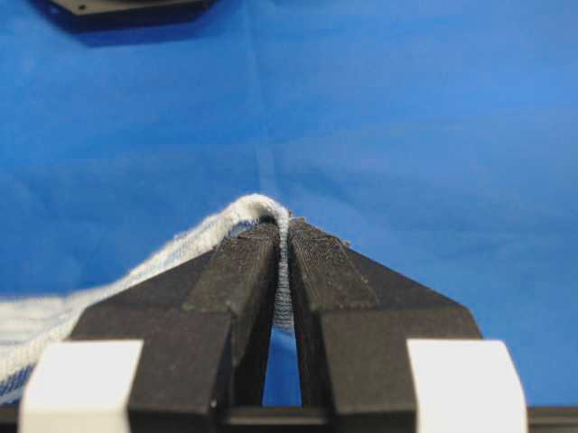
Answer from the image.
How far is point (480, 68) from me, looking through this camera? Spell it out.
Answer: thirty-four centimetres
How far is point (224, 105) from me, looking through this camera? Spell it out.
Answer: thirty-three centimetres
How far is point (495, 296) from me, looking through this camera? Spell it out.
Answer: twenty-six centimetres
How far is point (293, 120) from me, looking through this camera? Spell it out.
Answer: thirty-three centimetres
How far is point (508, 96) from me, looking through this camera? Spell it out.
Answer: thirty-two centimetres
